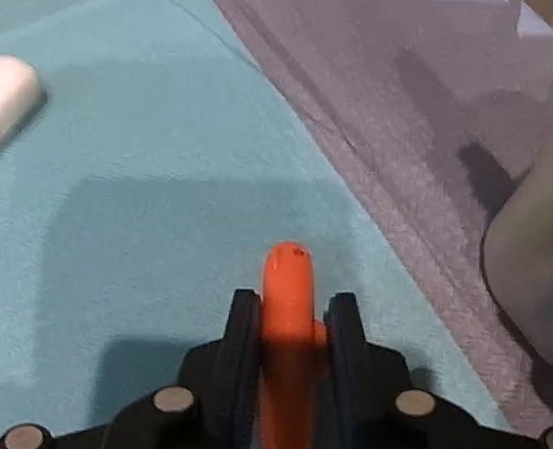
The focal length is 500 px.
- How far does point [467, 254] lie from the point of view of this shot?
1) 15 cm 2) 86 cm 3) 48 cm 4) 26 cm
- 1)
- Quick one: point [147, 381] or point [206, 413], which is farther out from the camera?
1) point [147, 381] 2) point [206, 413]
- 1)
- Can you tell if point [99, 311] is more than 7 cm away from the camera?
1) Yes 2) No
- 1)
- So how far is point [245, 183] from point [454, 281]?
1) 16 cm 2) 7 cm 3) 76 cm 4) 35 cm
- 2)
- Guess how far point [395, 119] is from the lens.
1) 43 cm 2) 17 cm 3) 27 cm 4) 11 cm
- 2)
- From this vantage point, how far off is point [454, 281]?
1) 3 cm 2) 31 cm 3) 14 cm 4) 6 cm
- 3)
